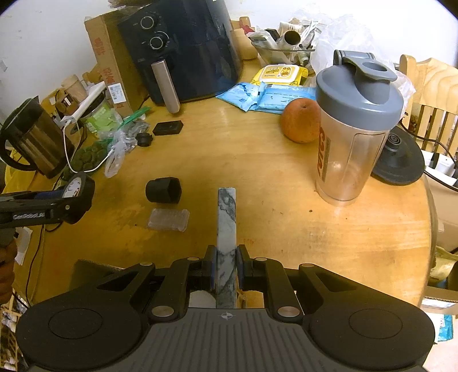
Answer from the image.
viewer distance to the narrow marble-patterned bar: 0.12 meters.
greater camera distance (the black cylindrical cap, the black air fryer): The black air fryer.
estimated depth of the shaker bottle: 0.16 meters.
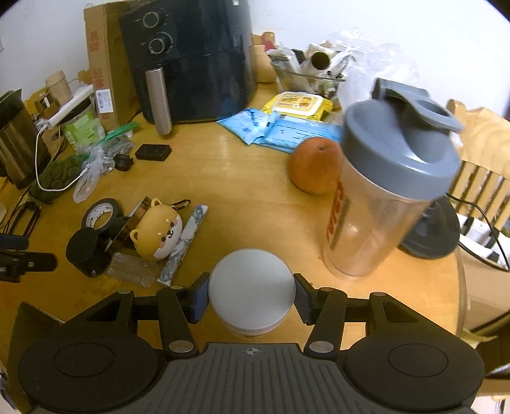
viewer distance to the round white jar: 0.13 meters.
estimated depth of the dog-shaped case: 0.25 meters.
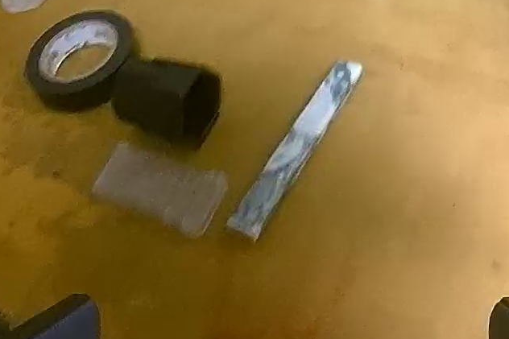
viewer distance to the grey flat block: 0.31 meters.
estimated depth of the thin silver-blue strip: 0.31 meters.
